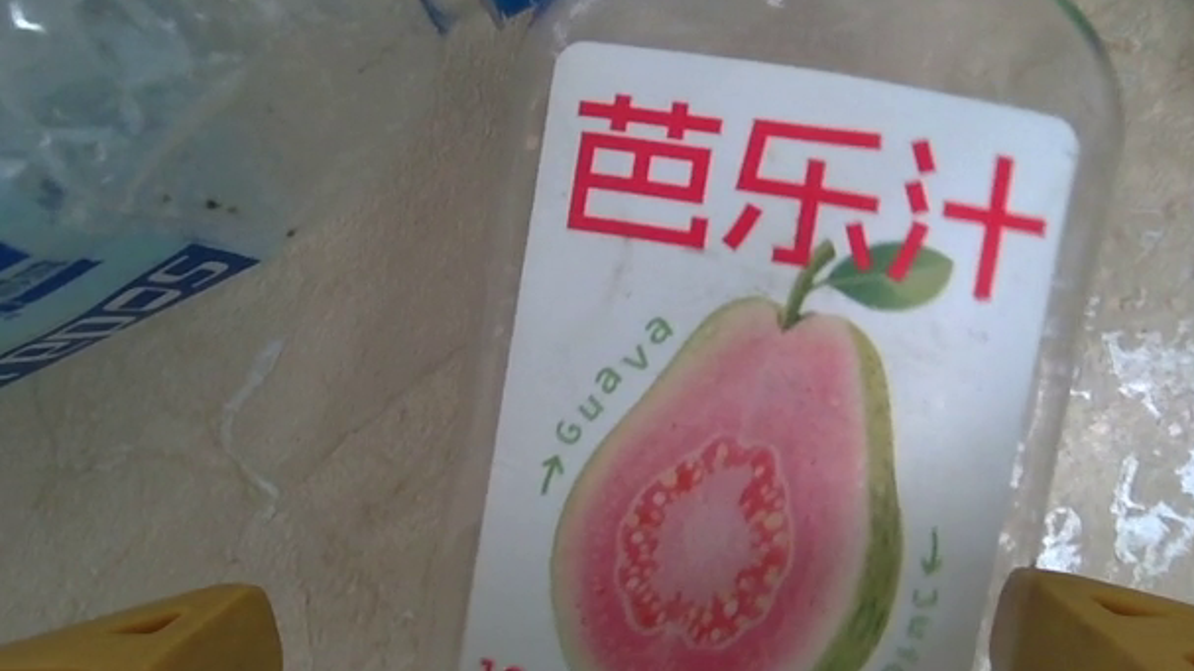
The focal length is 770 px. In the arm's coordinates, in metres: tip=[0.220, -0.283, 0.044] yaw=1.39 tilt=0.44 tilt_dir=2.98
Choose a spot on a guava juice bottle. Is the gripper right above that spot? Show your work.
Guava juice bottle: at (787, 357)
Going straight down, the gripper lands at: (628, 611)
Offset right in the image ≈ 0.014 m
Offset up in the image ≈ 0.032 m
Image right, in the arm's axes = (cos(yaw), sin(yaw)) = (cos(1.39), sin(1.39)) = (0.180, 0.984)
Image up, in the arm's axes = (-sin(yaw), cos(yaw)) = (-0.984, 0.180)
Move = offset right × image right + offset up × image up = 0.014 × (0.180, 0.984) + 0.032 × (-0.984, 0.180) = (-0.029, 0.020) m
Goal = tip + move = (0.220, -0.283) + (-0.029, 0.020) = (0.191, -0.263) m
Length of the move = √((-0.029)² + 0.020²) = 0.035 m
Lined up (within 0.02 m)? 0.035 ≥ 0.02, so no
